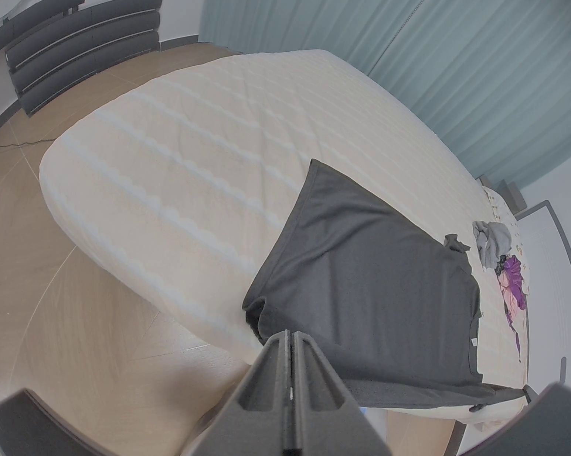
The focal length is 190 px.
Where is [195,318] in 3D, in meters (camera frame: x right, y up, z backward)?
(-0.103, -0.102, -0.192)

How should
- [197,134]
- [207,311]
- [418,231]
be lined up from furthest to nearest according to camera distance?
[418,231] > [197,134] > [207,311]

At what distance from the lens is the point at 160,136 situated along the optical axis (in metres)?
0.262

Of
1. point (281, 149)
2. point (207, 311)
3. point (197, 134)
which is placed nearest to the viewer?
point (207, 311)

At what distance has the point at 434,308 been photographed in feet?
0.979

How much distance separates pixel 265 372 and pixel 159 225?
8.46 inches

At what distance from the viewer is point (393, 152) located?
52.3 cm

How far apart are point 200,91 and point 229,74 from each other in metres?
0.137

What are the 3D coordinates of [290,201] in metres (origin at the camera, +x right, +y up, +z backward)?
(0.007, 0.041, -0.295)

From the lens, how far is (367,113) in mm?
602

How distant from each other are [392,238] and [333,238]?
14.6 centimetres

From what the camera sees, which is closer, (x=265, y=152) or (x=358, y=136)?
(x=265, y=152)

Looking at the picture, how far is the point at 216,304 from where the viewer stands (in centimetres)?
19.8

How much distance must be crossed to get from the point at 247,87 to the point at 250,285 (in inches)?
18.06

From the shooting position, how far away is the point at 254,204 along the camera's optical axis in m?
0.268

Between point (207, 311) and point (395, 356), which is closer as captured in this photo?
point (207, 311)

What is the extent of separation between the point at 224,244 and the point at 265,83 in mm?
466

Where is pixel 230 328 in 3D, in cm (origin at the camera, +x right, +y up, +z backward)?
(-6.3, -11.2, -19.5)

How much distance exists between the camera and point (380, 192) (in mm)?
398

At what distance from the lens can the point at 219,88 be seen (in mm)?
371

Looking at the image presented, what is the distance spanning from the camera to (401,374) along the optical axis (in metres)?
0.221

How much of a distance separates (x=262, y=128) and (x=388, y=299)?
380 millimetres

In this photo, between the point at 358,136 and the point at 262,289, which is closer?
the point at 262,289
